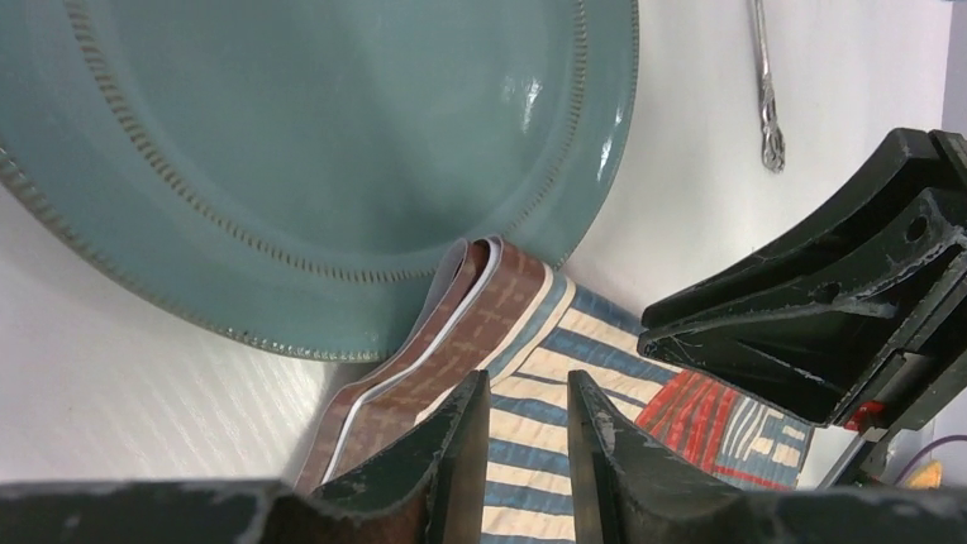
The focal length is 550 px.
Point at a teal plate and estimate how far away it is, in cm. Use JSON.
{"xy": [258, 148], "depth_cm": 16.4}
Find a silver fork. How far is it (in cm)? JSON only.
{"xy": [768, 119], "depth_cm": 34.9}
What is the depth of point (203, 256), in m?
0.15
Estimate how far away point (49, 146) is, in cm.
12.7
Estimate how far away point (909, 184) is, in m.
0.18
